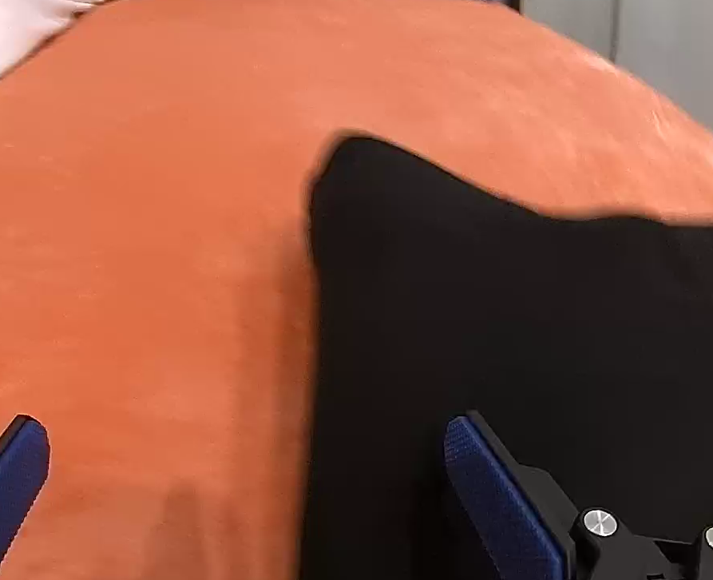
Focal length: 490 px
Find an orange bedspread. Give the pixel, then the depth in inches. It may not be in the frame, in which case answer "not visible".
(85, 241), 10.7 in
Is the gap between the camera and the surface at (5, 234) smaller than 5 in?
no
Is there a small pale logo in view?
no
What's the depth to the surface at (114, 56)?
about 24.5 in
